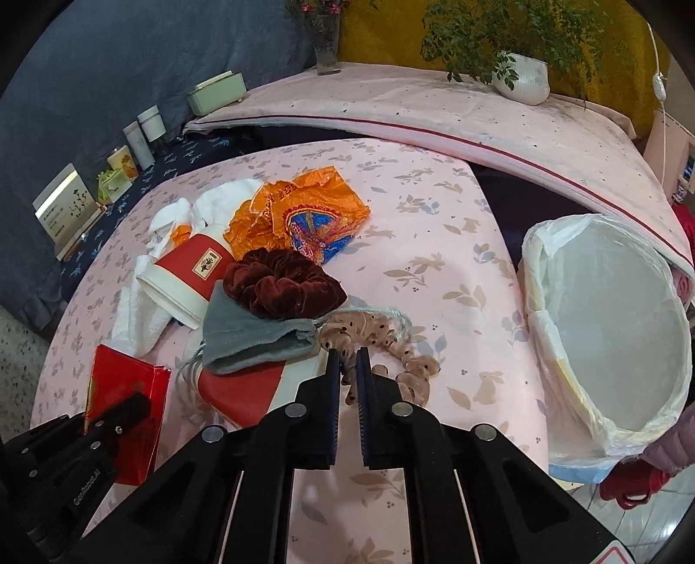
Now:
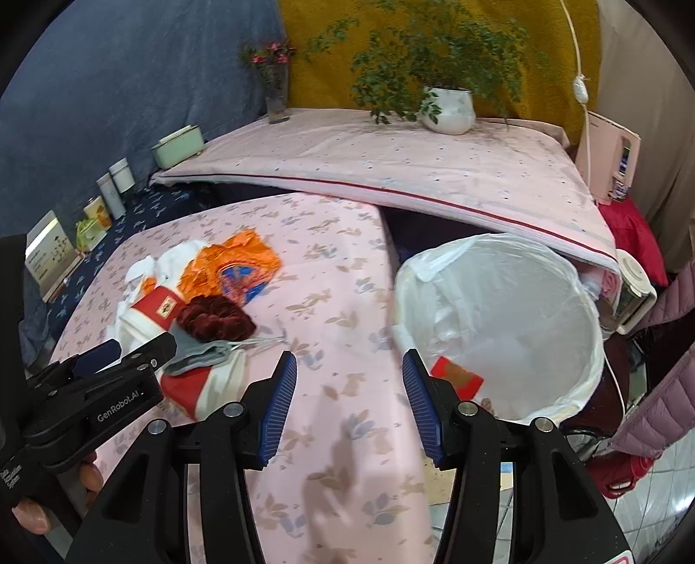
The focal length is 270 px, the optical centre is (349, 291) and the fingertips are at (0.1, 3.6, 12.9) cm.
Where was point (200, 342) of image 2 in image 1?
[263, 320]
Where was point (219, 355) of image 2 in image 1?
[302, 344]
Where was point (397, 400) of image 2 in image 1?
[538, 408]
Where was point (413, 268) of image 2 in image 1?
[541, 239]
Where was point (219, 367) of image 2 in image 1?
[299, 361]
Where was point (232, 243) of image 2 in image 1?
[304, 181]
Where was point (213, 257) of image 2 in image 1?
[278, 198]
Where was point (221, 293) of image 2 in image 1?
[291, 246]
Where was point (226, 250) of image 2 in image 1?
[296, 190]
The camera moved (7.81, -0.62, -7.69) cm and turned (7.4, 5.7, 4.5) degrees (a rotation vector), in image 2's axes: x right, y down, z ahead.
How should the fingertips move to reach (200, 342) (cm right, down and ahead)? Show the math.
Match in image 1: (263, 320)
Lens distortion: too large to triangulate
Depth by eye ≈ 23.2 cm
Right of the camera ≈ -14.6 cm
Down from the camera ≈ 5.0 cm
From the fingertips = (right, down, depth) - fingertips = (-14.6, 5.0, 23.2) - (0.1, 3.6, 12.9) = (-14.7, 1.4, 10.3) cm
Between the fingers? no
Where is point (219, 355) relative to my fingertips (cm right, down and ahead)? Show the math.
Match in image 1: (302, 344)
Lens distortion: too large to triangulate
Depth by eye ≈ 22.0 cm
Right of the camera ≈ -11.7 cm
Down from the camera ≈ 5.8 cm
From the fingertips = (right, down, depth) - fingertips = (-11.7, 5.8, 22.0) - (0.1, 3.6, 12.9) = (-11.8, 2.2, 9.1) cm
Between the fingers? no
